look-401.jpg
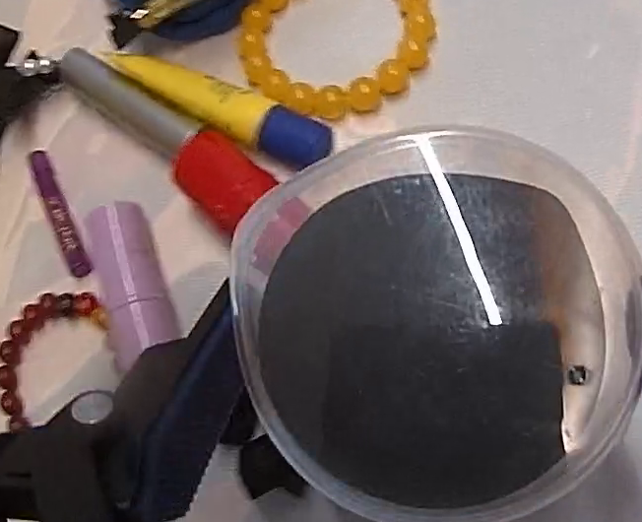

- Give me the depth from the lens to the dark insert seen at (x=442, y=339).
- 3.9 inches
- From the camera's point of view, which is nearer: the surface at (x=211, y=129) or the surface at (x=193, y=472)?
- the surface at (x=193, y=472)
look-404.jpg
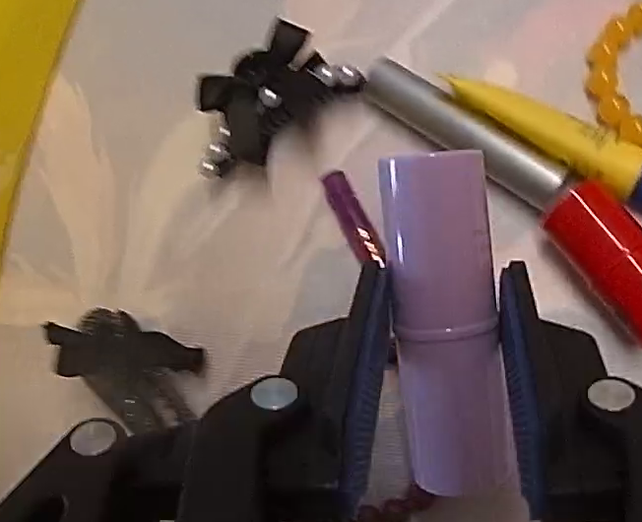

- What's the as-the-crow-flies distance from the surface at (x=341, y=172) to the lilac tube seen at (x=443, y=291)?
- 4.7 inches
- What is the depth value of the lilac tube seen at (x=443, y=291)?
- 4.8 inches
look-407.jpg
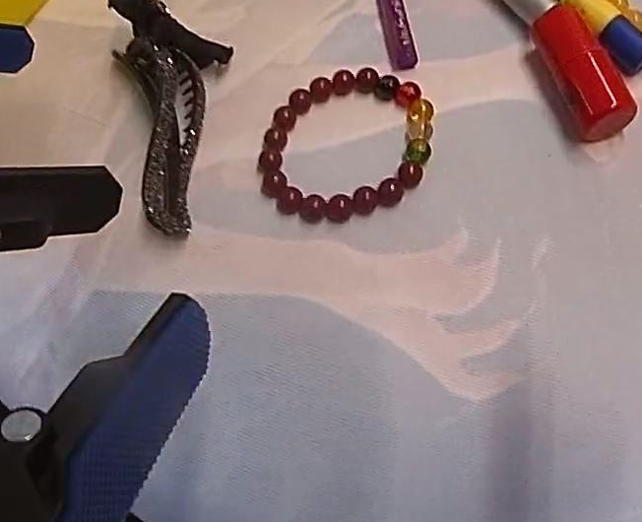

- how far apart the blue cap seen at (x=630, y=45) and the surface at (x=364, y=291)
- 5.9 inches
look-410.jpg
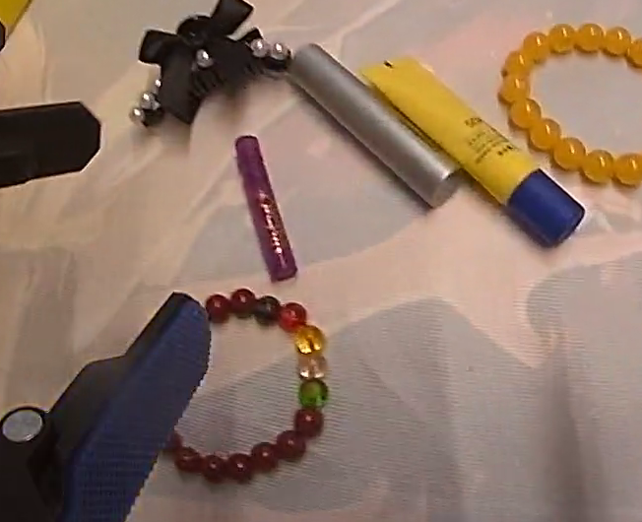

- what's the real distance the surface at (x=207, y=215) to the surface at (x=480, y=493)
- 5.6 inches
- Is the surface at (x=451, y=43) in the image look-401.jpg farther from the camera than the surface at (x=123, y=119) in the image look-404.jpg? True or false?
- false
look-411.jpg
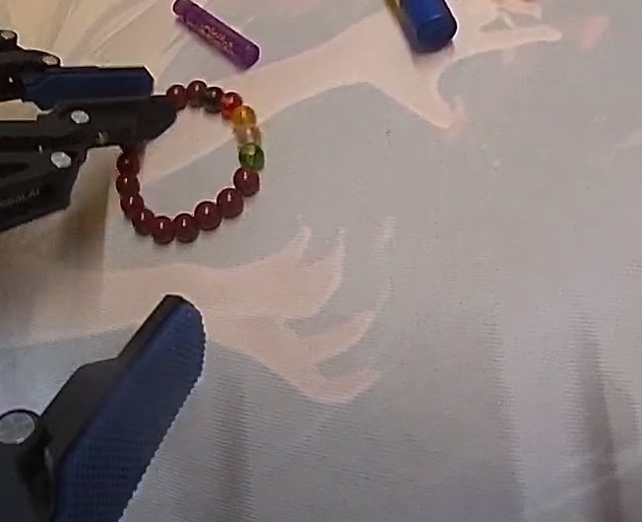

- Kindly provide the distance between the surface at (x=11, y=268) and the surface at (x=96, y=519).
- 8.0 inches
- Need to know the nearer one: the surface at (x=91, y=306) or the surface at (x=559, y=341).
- the surface at (x=559, y=341)
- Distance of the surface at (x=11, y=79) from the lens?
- 8.7 inches
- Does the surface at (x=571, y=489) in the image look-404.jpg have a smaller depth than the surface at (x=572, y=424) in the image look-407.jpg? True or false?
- true
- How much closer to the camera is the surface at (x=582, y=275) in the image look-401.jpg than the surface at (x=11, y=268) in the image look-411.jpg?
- 6.2 inches
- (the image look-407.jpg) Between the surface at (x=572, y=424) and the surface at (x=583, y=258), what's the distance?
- 2.4 inches
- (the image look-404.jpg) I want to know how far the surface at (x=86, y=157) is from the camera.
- 11.8 inches
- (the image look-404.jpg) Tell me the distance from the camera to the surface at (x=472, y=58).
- 8.9 inches
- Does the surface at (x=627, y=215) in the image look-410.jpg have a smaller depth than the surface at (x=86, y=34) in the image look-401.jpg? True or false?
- true
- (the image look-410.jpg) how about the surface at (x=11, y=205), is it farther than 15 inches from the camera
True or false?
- false
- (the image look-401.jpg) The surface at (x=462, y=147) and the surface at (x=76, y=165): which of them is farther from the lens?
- the surface at (x=76, y=165)
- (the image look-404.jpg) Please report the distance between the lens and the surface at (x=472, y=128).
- 8.1 inches
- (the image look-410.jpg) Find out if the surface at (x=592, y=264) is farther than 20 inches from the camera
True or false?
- false
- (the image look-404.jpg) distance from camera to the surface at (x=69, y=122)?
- 12.3 inches
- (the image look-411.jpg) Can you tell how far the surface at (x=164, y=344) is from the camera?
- 4.3 inches
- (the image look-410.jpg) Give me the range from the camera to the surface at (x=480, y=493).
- 7.1 inches
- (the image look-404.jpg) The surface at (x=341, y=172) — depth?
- 9.2 inches
